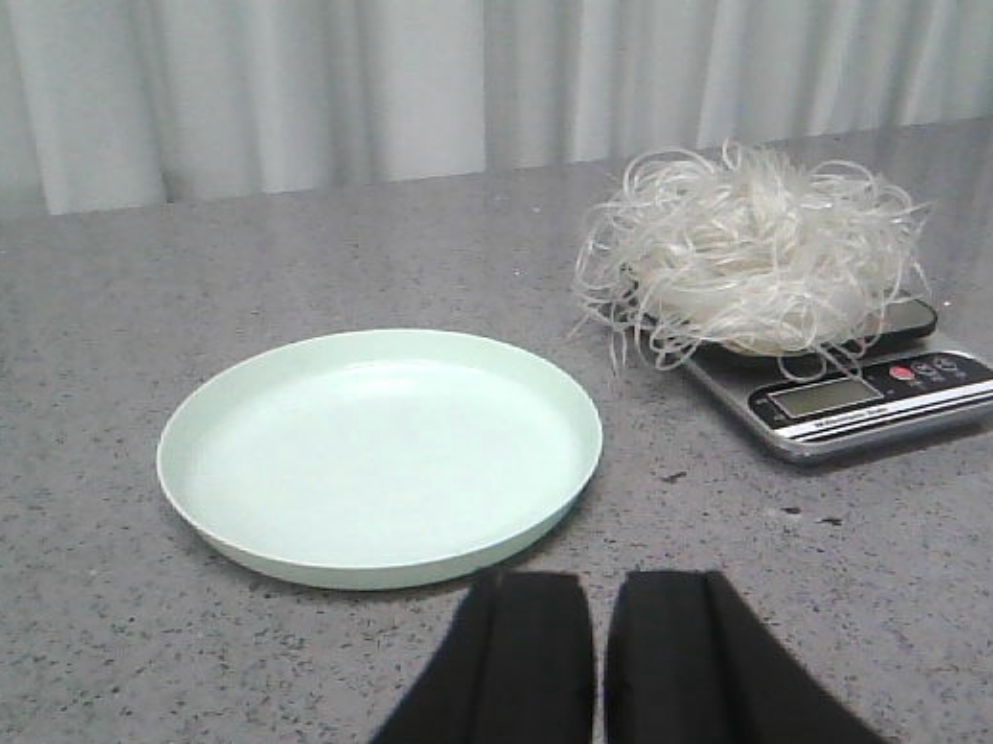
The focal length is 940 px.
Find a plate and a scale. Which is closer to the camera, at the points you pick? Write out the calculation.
Plate: at (380, 459), depth ≈ 41.5 cm
Scale: at (917, 384), depth ≈ 46.4 cm
Comparison: 41.5 < 46.4
Closer to the camera: plate
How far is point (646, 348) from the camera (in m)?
0.530
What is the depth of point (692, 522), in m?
0.394
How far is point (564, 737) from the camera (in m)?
0.084
